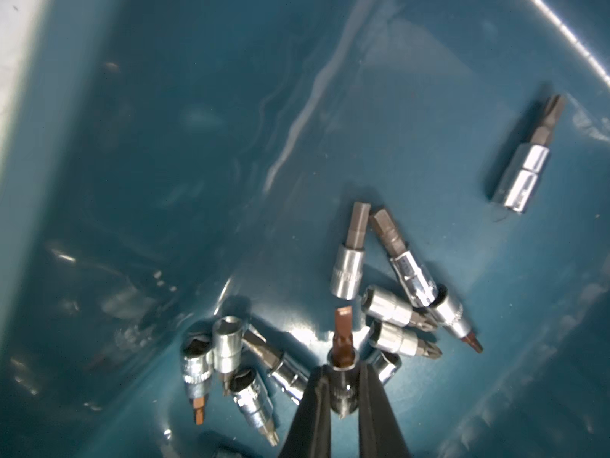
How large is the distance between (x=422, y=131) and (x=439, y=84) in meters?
0.014

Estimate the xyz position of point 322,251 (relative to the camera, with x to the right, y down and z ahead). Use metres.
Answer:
(0.007, 0.008, 0.095)

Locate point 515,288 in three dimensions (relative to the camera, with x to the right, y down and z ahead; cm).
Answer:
(8.9, 2.4, 9.8)

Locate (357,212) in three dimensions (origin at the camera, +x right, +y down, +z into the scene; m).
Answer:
(0.019, -0.005, 0.090)

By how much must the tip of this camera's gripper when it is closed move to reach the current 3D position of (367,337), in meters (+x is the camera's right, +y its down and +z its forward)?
(0.015, -0.008, 0.011)

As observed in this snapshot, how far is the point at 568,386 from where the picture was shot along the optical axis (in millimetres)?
96

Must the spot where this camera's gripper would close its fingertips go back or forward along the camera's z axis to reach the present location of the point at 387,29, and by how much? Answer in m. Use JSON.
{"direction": "back", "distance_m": 0.019}

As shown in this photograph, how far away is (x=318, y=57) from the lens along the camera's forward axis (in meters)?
0.078

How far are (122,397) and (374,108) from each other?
0.142 m

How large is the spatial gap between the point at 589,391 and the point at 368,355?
8.8cm

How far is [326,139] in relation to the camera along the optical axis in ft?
0.277

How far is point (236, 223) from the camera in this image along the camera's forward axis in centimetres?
9.3

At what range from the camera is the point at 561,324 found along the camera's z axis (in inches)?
3.98

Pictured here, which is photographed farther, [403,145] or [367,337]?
[367,337]

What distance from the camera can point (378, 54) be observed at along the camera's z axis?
77mm

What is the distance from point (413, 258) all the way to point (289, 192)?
0.050m

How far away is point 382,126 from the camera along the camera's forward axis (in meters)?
0.083

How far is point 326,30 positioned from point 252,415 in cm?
13.6

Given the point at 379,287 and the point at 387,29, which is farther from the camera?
the point at 379,287

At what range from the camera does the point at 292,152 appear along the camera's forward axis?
86 mm

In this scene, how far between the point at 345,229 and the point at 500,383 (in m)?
0.105

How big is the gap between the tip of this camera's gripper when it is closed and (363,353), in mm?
19

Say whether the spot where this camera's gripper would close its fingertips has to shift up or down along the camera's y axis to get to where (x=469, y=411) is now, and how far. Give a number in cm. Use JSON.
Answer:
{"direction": "down", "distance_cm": 3.3}

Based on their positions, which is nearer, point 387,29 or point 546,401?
point 387,29

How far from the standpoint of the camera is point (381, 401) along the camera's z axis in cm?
7.2
